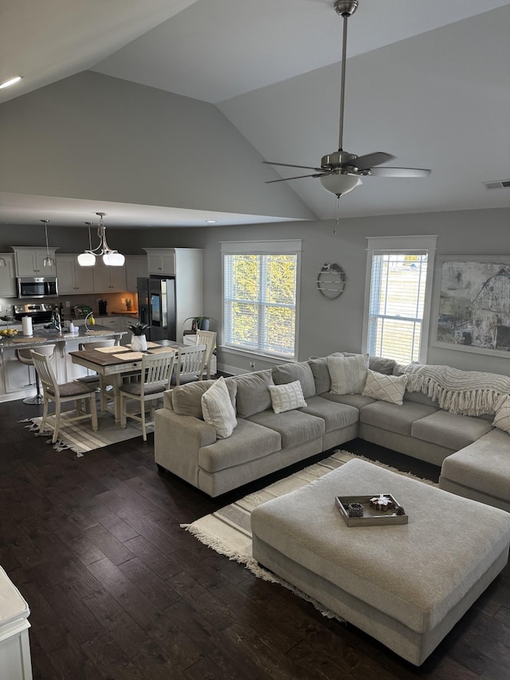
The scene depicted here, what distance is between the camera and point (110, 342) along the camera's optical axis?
677cm

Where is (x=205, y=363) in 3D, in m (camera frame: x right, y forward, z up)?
(-0.70, 6.62, -0.33)

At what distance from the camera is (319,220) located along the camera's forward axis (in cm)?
656

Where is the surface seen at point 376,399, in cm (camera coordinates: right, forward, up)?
(141, 538, -69)

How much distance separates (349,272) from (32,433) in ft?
14.7

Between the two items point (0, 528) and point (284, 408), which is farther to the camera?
point (284, 408)

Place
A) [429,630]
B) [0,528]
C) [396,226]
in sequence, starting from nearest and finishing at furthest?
1. [429,630]
2. [0,528]
3. [396,226]

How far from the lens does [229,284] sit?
8.22m

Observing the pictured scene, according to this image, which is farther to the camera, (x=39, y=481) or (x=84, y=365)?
(x=84, y=365)

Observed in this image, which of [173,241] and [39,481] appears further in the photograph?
[173,241]

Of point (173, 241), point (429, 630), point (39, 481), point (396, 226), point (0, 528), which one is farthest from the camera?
point (173, 241)

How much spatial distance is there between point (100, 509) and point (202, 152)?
3678 mm

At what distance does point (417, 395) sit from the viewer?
206 inches

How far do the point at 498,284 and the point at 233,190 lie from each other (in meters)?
3.06

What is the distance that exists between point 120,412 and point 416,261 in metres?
4.04

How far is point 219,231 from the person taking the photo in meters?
8.19

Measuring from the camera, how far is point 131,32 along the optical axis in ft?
9.53

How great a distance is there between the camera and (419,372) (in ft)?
17.1

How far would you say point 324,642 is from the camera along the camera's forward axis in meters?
2.60

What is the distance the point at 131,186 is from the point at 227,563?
3405 mm

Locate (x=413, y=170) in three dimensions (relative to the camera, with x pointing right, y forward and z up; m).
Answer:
(0.99, 2.91, 1.07)

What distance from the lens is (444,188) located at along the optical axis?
15.9ft

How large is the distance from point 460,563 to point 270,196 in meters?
4.59
